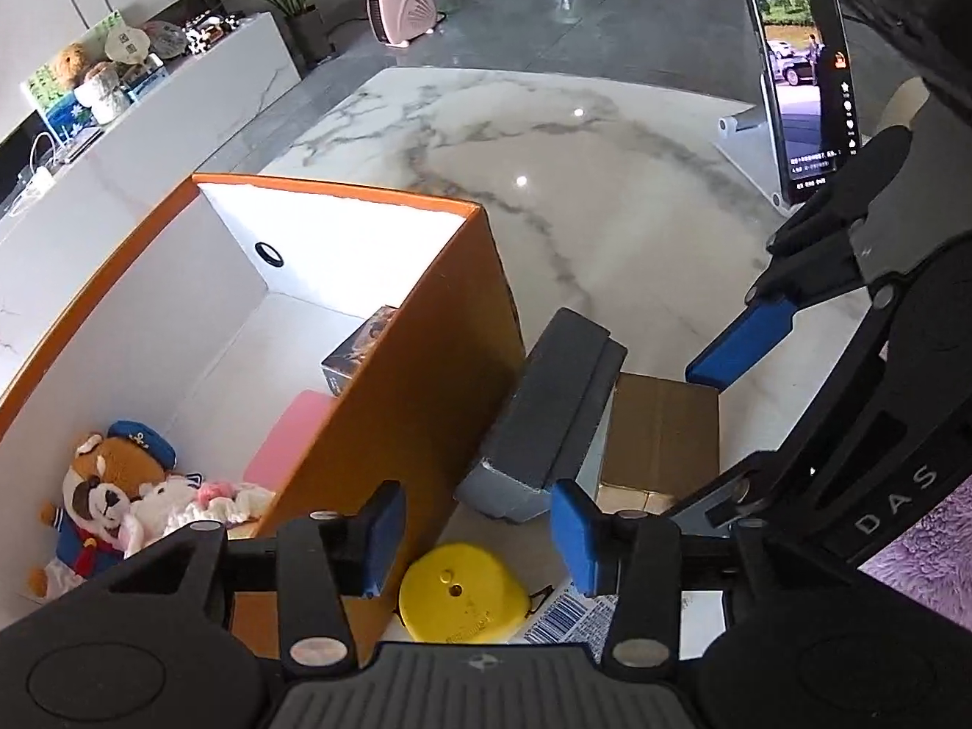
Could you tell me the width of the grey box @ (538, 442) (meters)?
0.035 meters

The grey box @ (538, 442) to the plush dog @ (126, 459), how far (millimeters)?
Close to 237 millimeters.

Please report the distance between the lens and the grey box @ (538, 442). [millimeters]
Approximately 200 millimeters.

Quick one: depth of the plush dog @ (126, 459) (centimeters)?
Maybe 26.7 centimeters.

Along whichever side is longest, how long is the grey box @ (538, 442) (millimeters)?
around 91 millimeters

